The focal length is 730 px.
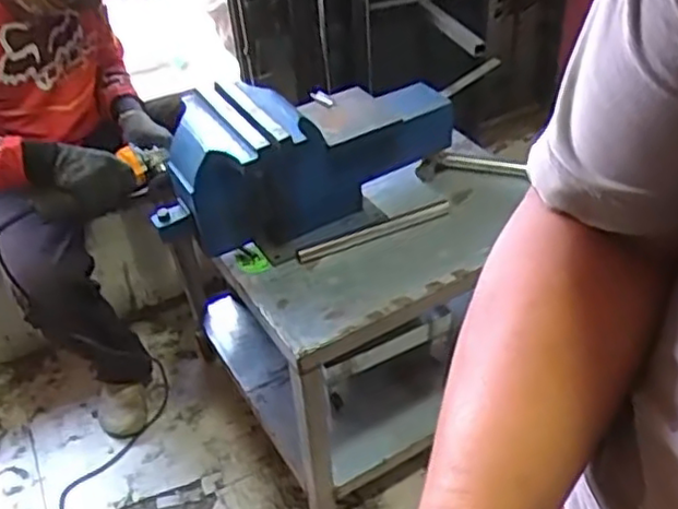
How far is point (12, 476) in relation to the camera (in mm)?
1586

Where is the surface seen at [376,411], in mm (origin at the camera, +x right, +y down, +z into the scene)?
(76, 320, 1484)

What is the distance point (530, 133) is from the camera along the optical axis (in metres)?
2.10

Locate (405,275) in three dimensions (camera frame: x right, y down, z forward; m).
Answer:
(0.113, 0.036, 1.236)

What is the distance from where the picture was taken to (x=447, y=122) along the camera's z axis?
4.509 ft

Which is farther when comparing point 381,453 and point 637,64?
point 381,453

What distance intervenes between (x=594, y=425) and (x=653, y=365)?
45 millimetres

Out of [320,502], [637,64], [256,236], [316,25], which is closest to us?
[637,64]

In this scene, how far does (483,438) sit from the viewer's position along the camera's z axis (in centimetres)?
34.1

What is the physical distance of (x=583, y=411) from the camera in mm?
360

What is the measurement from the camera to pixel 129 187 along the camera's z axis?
1.37m

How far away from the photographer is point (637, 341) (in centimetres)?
37.5

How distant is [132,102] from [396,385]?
2.682 feet

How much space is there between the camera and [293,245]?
1.28 m

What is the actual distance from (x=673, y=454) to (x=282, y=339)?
2.696 feet

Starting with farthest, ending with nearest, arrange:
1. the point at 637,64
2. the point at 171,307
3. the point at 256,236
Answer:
the point at 171,307
the point at 256,236
the point at 637,64

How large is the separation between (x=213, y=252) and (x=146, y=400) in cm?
62.9

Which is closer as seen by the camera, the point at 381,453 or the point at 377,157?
the point at 377,157

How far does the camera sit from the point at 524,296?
372 mm

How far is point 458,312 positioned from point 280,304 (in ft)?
1.53

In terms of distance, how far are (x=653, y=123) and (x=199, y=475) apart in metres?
1.46

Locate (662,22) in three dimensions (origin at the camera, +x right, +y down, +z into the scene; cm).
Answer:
(12.7, -9.1, 28.4)
